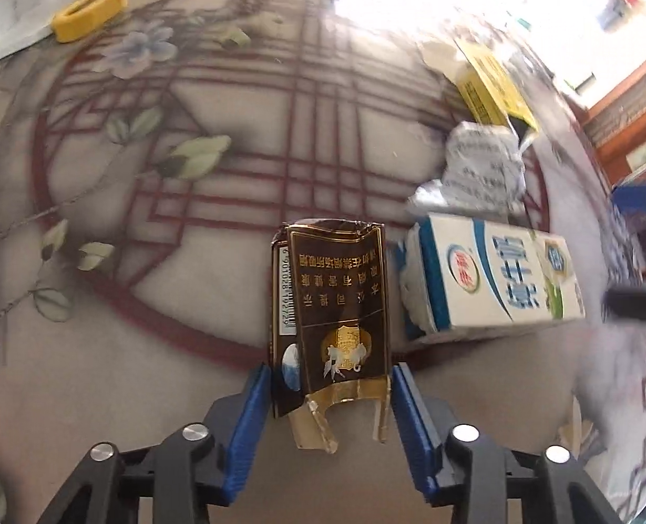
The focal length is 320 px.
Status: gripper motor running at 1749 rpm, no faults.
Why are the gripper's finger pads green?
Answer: They aren't green; the finger pads are blue.
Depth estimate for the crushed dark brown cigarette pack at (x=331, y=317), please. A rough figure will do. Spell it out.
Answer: Twelve centimetres
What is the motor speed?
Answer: 1749 rpm
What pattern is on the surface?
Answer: It has a dark red lattice design inside a circle, with flowers and leaves alongside.
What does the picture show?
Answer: A gripper with blue-padded fingers is around an open, dark brown pack on a patterned surface, with a white and blue carton and other litter nearby.
